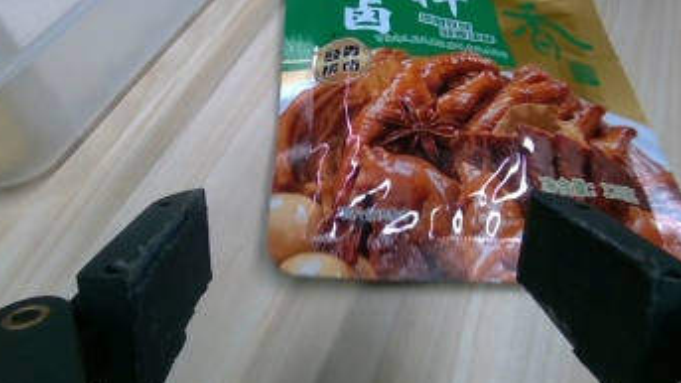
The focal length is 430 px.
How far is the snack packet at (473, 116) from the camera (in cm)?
18.8
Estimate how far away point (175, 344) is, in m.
0.08
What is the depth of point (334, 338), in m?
0.14
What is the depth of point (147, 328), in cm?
6.9
